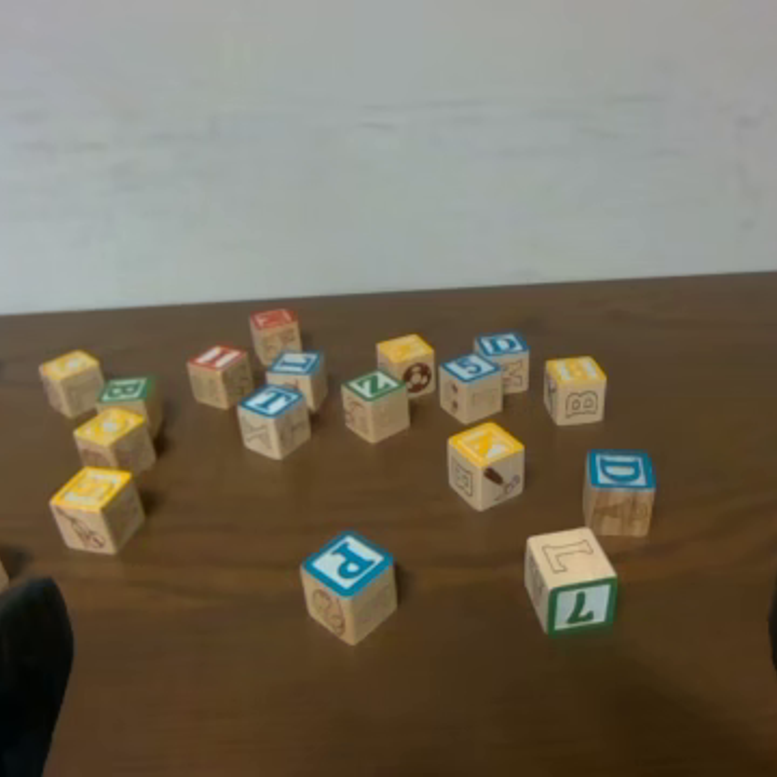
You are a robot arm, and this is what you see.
### Given the gripper's current pointing direction, how far ahead of the fingertips is the blue-faced cube at column 273, row 411?
(A) 6.9 cm
(B) 14.1 cm
(C) 28.9 cm
(D) 3.4 cm
C

### How far across, left or right, is the blue-faced cube at column 273, row 411 from the jaws?
(A) 8.5 cm right
(B) 8.5 cm left
B

